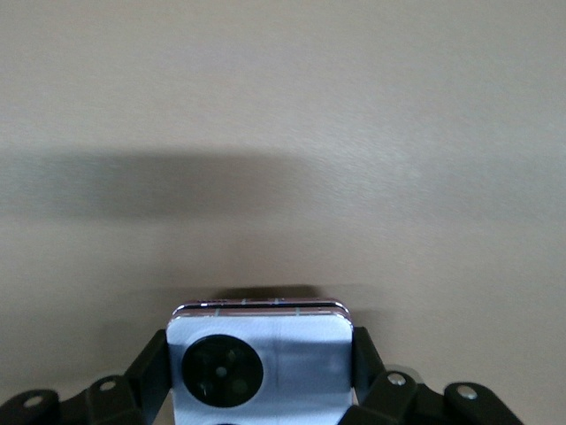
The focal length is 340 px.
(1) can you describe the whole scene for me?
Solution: two black gripper fingers with visible screws come in from the bottom corners, on either side of a pale phone with a large dark round camera area. behind them is a bare beige-grey surface with a blurry dark band of shadow across the left side. nothing else is in view.
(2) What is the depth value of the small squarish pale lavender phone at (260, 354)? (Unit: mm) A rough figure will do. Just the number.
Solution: 133
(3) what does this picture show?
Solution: a pale, shiny folded phone with a round black camera area sits between two black gripper fingers, in front of a plain beige-grey surface.
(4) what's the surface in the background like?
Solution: it's a plain, smooth beige-grey surface with a soft sheen and some shadows.
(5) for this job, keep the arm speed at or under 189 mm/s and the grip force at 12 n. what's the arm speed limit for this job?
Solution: 189 mm/s
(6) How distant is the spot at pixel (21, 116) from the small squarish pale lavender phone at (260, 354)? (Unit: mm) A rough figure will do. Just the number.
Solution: 143
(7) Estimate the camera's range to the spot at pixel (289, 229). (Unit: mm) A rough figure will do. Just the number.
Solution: 159
